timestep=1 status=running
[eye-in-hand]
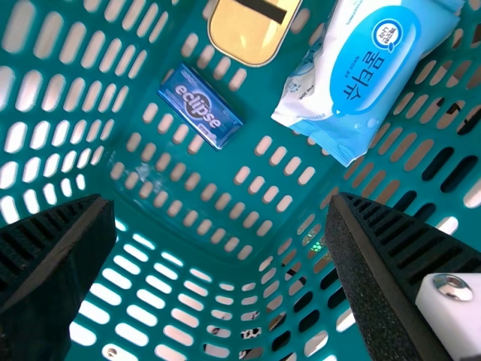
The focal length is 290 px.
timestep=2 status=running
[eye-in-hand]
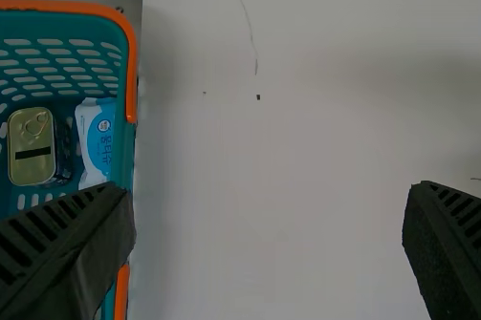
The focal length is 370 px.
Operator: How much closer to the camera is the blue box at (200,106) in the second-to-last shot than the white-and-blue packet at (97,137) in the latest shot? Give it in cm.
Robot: 20.9 cm
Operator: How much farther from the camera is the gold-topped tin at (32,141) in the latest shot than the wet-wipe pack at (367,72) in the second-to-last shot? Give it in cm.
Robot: 25.3 cm
